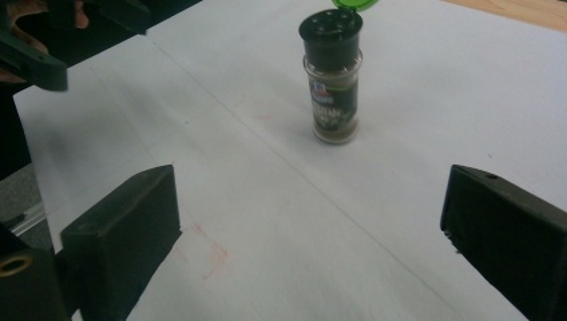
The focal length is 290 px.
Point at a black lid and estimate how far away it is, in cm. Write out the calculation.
Pixel: (329, 30)
Edge pixels: (304, 40), (357, 40)
Size in the image = 357 - 304 = 53 px
True size ≈ 3.4 cm
Distance from the camera = focal length * true size / size in the image = 290 * 3.4 / 53 = 18.6 cm
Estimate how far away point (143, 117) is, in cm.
32.9
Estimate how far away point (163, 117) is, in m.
0.323
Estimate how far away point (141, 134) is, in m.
0.313
